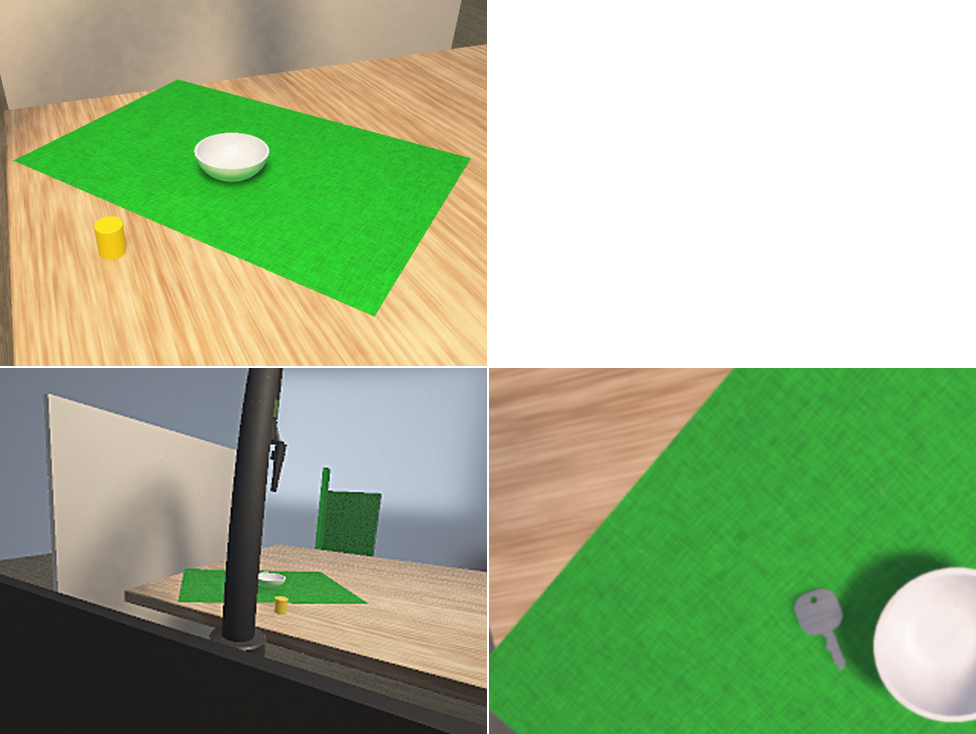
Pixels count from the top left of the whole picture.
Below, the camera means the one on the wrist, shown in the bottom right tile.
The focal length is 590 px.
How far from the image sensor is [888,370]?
0.312 meters

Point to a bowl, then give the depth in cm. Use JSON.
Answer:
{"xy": [954, 645], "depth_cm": 31.9}

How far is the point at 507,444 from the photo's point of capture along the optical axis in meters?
0.354

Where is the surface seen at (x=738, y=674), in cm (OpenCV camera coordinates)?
(0.4, 7.3, 34.6)

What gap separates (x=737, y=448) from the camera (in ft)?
1.085

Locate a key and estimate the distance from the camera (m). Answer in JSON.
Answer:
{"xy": [821, 619], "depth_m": 0.331}

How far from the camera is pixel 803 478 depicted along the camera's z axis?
32.6cm

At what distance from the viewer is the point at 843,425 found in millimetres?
319

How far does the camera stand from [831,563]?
12.96 inches

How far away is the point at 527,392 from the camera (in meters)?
0.348

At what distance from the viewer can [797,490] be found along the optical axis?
1.075 ft
